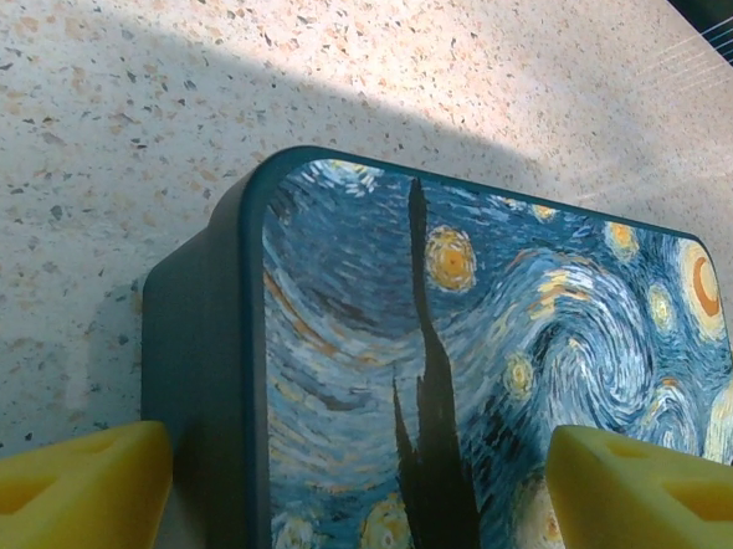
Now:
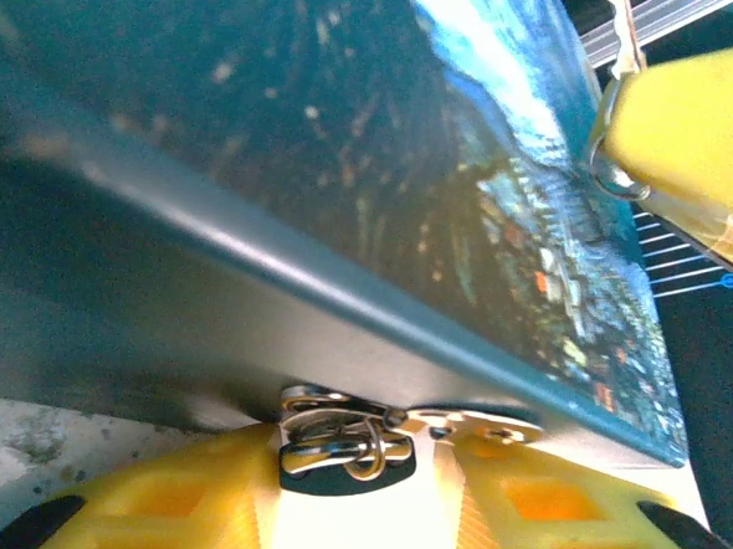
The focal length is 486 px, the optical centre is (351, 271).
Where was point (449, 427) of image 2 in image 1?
moved
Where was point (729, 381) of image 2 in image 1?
out of view
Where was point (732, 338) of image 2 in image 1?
out of view
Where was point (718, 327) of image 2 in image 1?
out of view
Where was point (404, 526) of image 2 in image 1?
out of view
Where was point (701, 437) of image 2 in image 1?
out of view
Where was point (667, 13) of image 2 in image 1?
out of view
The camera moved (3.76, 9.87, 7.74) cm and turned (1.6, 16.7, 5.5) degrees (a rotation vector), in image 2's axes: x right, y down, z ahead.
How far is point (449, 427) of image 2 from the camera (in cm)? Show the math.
Match in image 1: it moved, so can't triangulate
Estimated depth ~ 7.5 cm
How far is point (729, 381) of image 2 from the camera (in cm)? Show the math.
Match in image 1: out of view, so can't triangulate
Estimated depth ~ 57.4 cm
